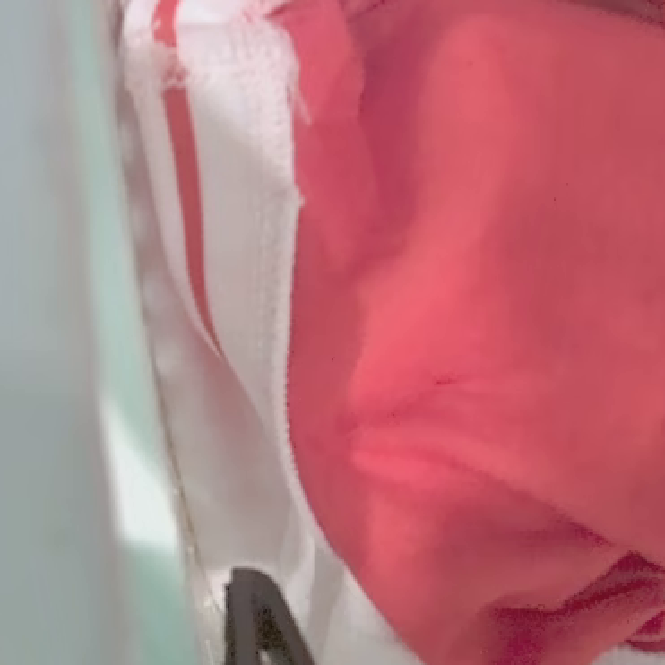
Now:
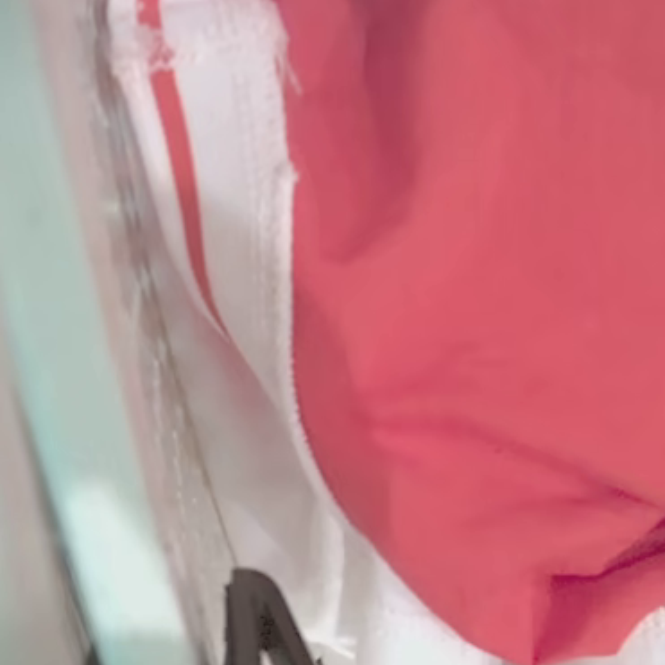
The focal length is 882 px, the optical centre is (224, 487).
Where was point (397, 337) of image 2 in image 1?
moved
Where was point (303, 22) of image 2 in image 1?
moved
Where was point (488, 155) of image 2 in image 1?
moved
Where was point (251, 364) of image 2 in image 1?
moved
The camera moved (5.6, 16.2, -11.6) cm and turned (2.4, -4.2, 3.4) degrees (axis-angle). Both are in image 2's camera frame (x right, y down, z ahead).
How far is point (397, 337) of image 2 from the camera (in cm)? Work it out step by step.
Same point in image 1: it moved, so can't triangulate
Estimated depth ≈ 11.5 cm
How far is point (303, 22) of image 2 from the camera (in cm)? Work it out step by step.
Same point in image 1: it moved, so can't triangulate
Estimated depth ≈ 11.0 cm
